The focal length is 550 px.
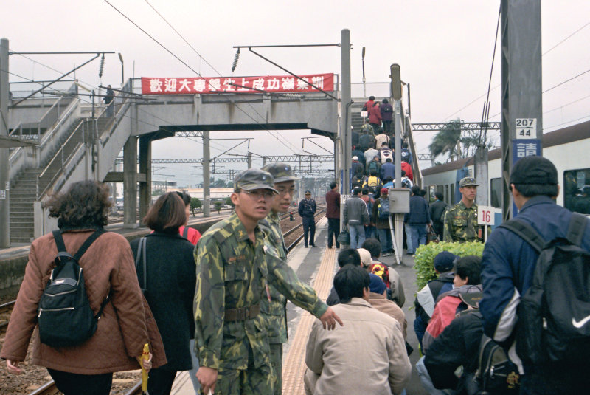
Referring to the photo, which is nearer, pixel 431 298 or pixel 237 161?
pixel 431 298

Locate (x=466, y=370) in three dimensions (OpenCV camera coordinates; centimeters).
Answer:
(94, 95, 304)

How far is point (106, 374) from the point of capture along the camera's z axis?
309 cm

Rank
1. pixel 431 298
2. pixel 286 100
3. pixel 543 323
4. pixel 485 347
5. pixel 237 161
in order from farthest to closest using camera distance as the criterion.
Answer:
pixel 237 161 → pixel 286 100 → pixel 431 298 → pixel 485 347 → pixel 543 323

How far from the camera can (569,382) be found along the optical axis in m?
2.36

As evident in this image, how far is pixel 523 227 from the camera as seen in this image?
2582 millimetres

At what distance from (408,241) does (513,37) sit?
7.82 metres

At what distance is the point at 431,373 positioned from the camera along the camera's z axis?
3.21 metres

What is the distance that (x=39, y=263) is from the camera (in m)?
3.08

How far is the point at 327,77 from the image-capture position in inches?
977

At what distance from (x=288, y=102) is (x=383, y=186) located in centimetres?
1229

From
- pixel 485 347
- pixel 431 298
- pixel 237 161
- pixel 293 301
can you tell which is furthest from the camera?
pixel 237 161

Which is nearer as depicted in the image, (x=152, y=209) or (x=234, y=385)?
(x=234, y=385)

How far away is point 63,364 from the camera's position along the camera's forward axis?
2.98 metres

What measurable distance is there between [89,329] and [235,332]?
769 mm

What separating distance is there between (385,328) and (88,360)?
171cm

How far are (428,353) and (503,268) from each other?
2.94 ft

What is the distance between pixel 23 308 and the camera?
9.91ft

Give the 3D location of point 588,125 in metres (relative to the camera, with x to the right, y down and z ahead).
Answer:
(5.30, -1.29, 9.98)

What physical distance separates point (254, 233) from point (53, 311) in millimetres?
1148

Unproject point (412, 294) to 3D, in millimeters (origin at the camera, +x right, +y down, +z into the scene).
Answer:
(1928, 1595, 9062)

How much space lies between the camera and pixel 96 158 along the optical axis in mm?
22859

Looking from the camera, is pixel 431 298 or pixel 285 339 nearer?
pixel 285 339
